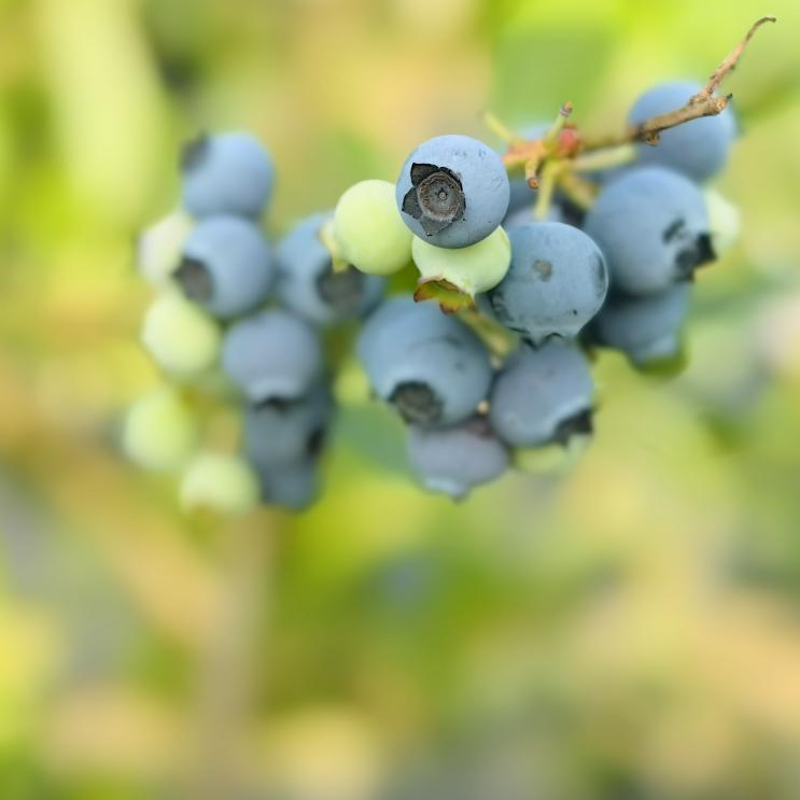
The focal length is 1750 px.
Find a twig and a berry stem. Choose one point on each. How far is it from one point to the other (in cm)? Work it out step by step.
Twig: pixel (695, 102), depth ≈ 17.8 cm
Berry stem: pixel (605, 148), depth ≈ 21.0 cm
Gap across the image ≈ 0.6 cm
Depth gap = 21.0 - 17.8 = 3.2 cm
Distance = √(gap across the image² + depth gap²) = √(0.6² + 3.2²) = 3.3 cm
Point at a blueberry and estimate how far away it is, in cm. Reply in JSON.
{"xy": [424, 363], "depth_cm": 20.0}
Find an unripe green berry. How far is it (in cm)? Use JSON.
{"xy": [465, 262], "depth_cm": 17.9}
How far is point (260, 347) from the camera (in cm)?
21.9
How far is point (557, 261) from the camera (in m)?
0.18
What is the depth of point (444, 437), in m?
0.21
